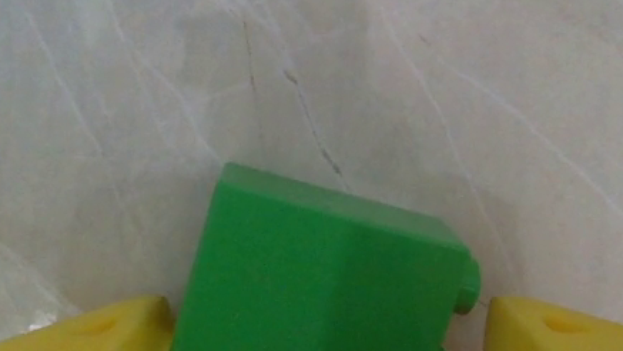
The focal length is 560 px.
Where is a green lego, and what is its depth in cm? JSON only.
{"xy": [324, 293], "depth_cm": 7.9}
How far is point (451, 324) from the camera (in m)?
0.10
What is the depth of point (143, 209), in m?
0.09
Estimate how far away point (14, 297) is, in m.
0.09
